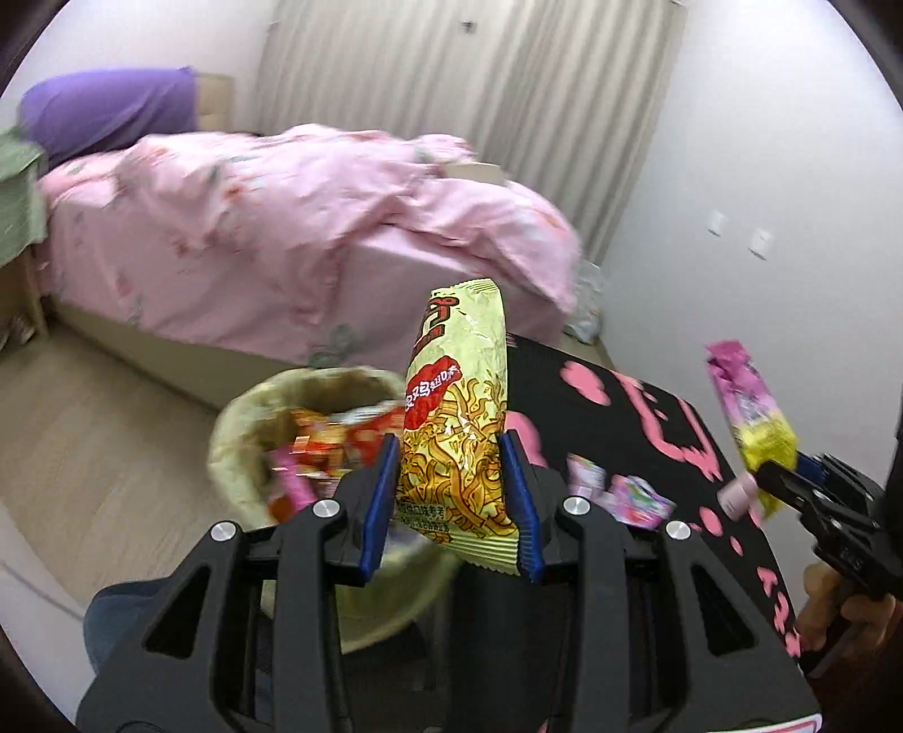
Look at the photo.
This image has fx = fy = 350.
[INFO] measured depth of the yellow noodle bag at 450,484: 10.0 centimeters
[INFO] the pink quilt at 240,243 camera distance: 43.2 centimeters
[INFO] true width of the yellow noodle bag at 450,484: 3.4 centimeters
